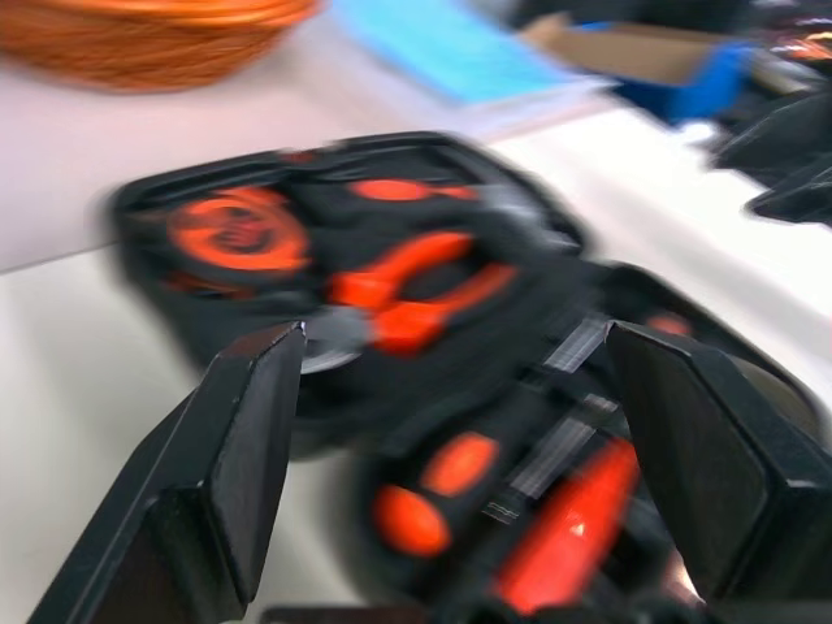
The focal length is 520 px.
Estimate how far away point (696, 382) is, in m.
0.074
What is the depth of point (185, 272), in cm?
19.4
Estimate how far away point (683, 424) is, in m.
0.076
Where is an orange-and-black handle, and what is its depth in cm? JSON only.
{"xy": [420, 512], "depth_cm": 16.5}
